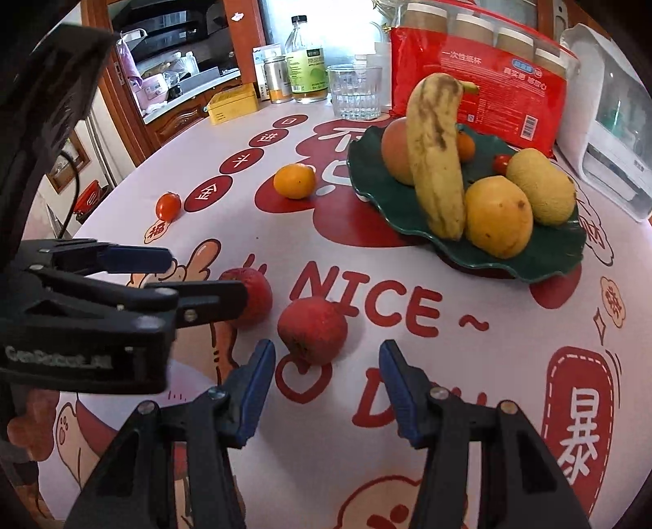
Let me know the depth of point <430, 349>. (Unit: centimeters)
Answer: Roughly 12.4 cm.
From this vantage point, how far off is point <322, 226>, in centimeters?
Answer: About 18.5 cm from the camera.
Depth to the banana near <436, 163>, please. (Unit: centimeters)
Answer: 12.6 cm from the camera.
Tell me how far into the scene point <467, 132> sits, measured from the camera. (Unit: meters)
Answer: Its depth is about 0.232 m.
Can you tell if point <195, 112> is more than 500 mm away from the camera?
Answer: yes
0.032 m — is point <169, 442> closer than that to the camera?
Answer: no
